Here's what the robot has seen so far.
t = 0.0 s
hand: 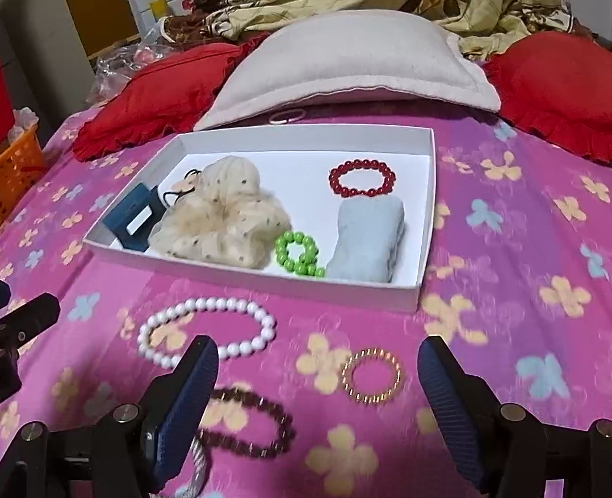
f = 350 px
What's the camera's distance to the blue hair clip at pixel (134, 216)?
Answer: approx. 33 centimeters
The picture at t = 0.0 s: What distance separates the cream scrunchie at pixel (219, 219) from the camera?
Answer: approx. 31 centimeters
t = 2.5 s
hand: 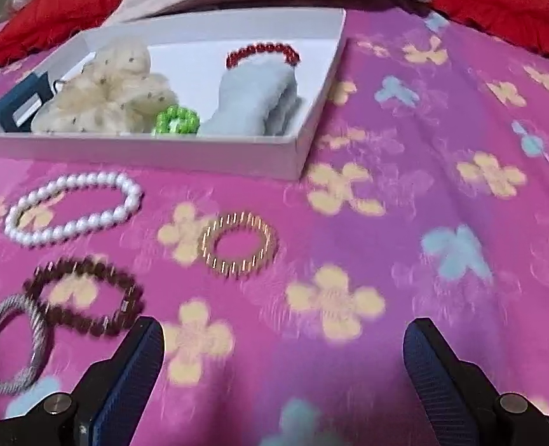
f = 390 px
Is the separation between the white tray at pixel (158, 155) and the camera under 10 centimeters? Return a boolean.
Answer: false
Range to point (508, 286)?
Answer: approx. 17 centimeters
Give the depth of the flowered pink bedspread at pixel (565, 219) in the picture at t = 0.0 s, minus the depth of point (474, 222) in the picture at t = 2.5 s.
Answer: 6 centimeters
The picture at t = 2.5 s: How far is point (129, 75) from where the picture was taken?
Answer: approx. 30 centimeters
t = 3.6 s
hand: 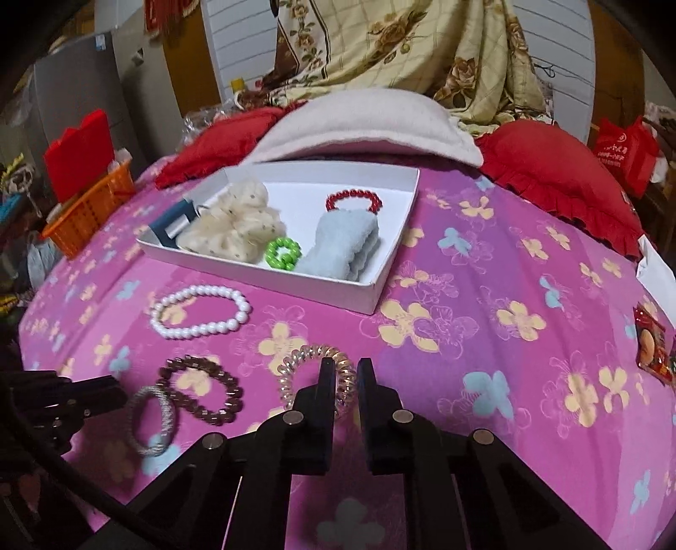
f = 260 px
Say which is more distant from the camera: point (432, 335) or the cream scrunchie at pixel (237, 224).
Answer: the cream scrunchie at pixel (237, 224)
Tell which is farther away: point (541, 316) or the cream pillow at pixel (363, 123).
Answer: the cream pillow at pixel (363, 123)
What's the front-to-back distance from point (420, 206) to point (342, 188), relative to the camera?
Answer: approx. 5 centimeters
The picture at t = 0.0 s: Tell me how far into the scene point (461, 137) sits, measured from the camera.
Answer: approx. 38 centimeters
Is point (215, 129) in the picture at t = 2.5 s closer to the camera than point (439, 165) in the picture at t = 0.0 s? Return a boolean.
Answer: true
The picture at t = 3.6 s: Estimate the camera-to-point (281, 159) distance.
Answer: approx. 42 centimeters
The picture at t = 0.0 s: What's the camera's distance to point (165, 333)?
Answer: approx. 26 centimeters
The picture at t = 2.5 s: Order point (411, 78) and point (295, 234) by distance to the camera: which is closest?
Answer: point (295, 234)
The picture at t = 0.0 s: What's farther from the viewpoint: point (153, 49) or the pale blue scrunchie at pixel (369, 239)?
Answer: point (153, 49)
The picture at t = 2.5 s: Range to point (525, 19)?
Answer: approx. 33 centimeters
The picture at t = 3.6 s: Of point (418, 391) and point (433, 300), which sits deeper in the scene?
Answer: point (433, 300)
